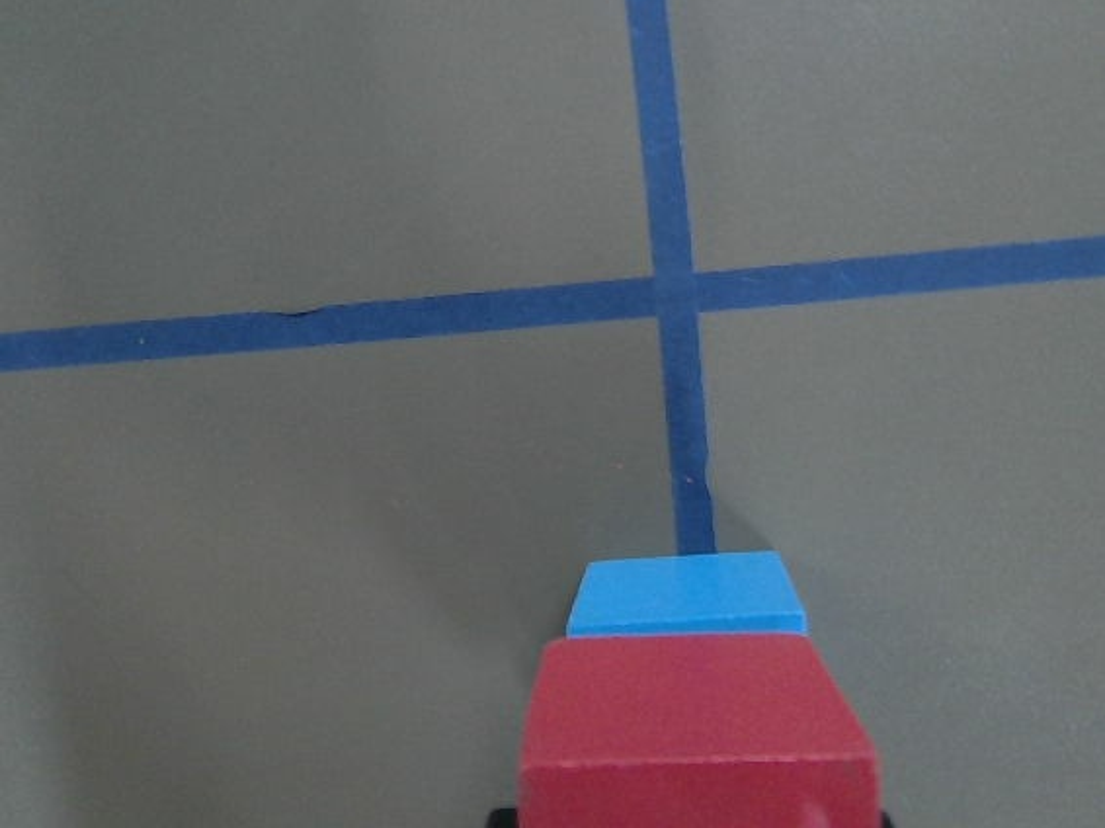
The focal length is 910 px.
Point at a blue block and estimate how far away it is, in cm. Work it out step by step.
Position in the image: (688, 596)
Opposite edges: (576, 596), (794, 592)
Apparent span = √((794 − 576)² + (596 − 592)²) = 218 px
Physical span ≈ 4.8 cm
Distance = focal length × physical span / apparent span = 910 × 4.8 / 218 = 20.0 cm
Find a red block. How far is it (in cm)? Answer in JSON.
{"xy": [694, 733], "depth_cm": 13.5}
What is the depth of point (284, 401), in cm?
23.3
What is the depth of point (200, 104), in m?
0.230
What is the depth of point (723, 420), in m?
0.228
